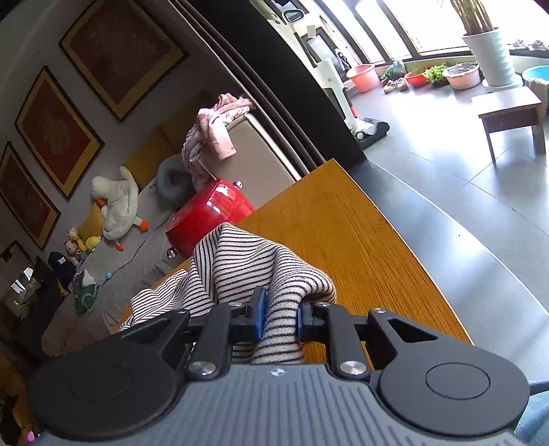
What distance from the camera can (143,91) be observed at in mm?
1369

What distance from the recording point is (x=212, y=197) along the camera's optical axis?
2.088 feet

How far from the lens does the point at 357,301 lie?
151mm

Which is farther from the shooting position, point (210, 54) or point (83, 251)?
point (83, 251)

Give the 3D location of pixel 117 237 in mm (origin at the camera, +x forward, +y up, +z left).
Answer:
(1551, -31, 1130)

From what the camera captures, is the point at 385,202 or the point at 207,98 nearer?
the point at 385,202

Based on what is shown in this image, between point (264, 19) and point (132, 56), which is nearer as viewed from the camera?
point (264, 19)

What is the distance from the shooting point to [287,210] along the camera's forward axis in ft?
1.037

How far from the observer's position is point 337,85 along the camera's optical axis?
1454 mm

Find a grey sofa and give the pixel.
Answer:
(137, 247)

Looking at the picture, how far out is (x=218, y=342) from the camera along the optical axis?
0.067m

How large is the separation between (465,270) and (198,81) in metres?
1.710

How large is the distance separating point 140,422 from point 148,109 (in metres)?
1.860

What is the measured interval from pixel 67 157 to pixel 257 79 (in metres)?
1.759

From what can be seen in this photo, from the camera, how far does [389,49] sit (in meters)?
2.310

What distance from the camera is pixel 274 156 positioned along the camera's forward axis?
858 mm

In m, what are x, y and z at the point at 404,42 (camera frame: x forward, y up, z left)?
(1.911, 2.028, -1.348)

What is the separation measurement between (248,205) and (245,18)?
1036 mm
